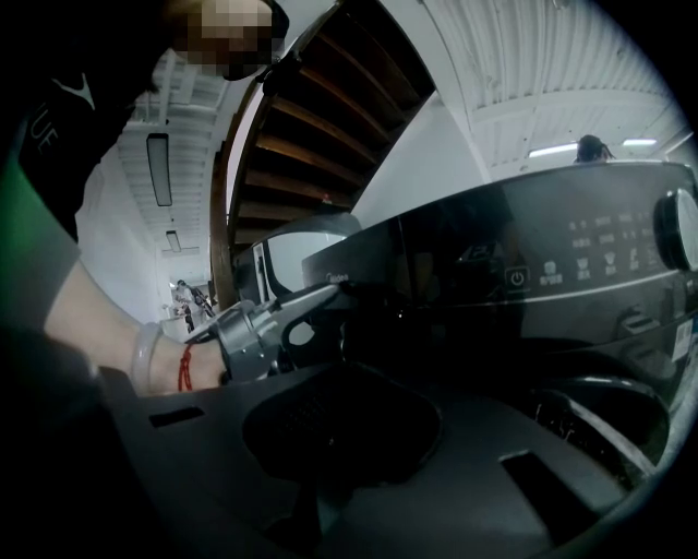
how far away is the spot at (x=354, y=193) from the camera in this shot
I need it in cm. Digits only. -> 184.0
Along the viewing direction, how far away is the spot at (x=235, y=218), in cm? Digits only. -> 115.0
depth check: the spot at (x=285, y=251) beyond the spot at (x=354, y=299)? -> yes
